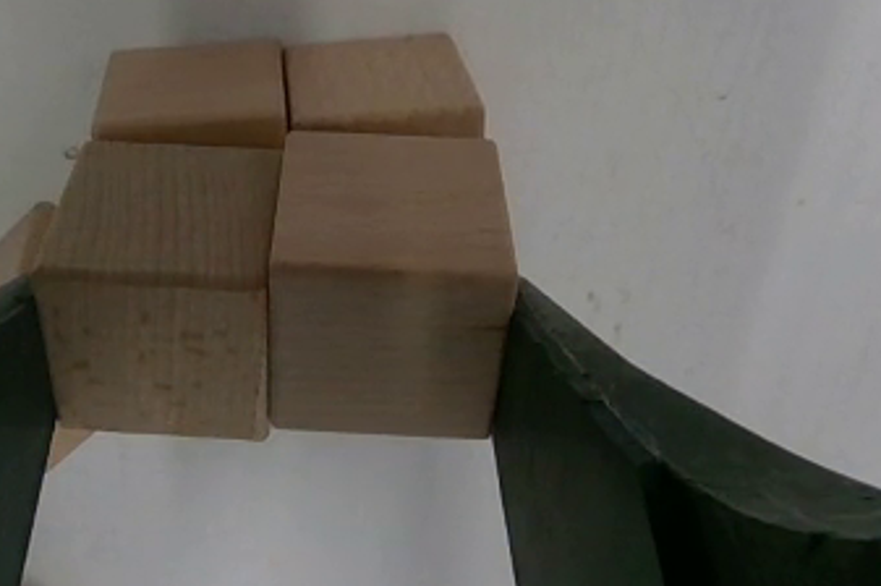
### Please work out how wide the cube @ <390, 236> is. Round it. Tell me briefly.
3 cm or so.

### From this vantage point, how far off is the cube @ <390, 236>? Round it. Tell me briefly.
13 cm.

